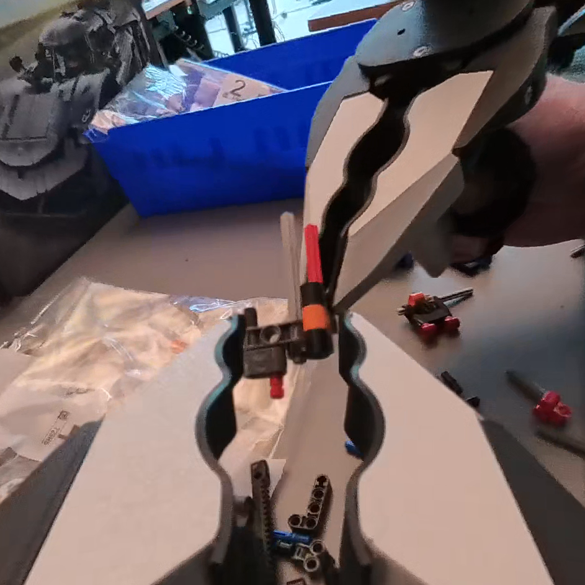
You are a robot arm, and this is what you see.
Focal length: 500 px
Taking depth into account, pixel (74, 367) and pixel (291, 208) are twenty-eight centimetres apart.
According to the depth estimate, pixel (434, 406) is nine centimetres from the camera.
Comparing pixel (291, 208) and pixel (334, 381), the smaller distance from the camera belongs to pixel (334, 381).
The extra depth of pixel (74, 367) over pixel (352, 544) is twenty-six centimetres.
